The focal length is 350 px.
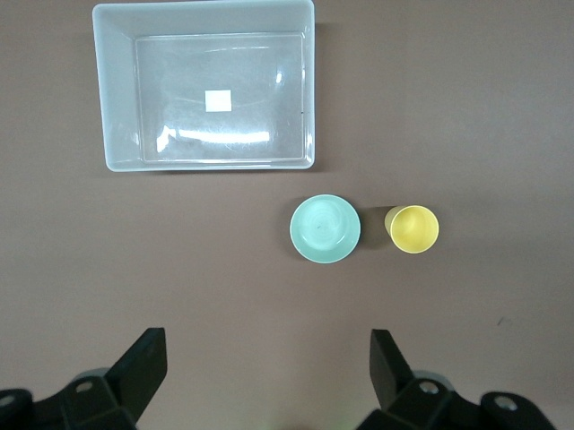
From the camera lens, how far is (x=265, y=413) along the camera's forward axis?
683 millimetres

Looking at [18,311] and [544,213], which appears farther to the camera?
[18,311]

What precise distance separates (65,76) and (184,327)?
501mm

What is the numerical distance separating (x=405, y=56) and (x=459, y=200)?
0.266 meters

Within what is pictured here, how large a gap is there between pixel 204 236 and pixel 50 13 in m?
0.462

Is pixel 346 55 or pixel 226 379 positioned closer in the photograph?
pixel 346 55

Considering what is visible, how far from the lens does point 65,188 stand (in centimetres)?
63.3

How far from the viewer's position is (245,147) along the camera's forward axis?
61.7 centimetres

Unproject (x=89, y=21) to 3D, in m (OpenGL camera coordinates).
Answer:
(-0.345, 0.339, -0.593)

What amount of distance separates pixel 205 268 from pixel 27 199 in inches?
13.93

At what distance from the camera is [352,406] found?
2.216ft

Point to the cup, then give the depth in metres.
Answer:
(413, 228), 0.600 metres

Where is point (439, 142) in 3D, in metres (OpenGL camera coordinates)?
(0.261, 0.133, -0.605)

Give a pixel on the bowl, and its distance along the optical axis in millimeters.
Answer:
(324, 228), 626 millimeters

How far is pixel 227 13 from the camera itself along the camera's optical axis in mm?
513

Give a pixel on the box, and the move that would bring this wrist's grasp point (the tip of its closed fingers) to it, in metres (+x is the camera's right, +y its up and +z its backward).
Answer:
(206, 85), offset (-0.135, 0.295, -0.440)

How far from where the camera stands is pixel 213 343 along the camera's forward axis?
26.22 inches

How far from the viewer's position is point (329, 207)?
2.034ft

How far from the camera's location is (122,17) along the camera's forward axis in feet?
1.680
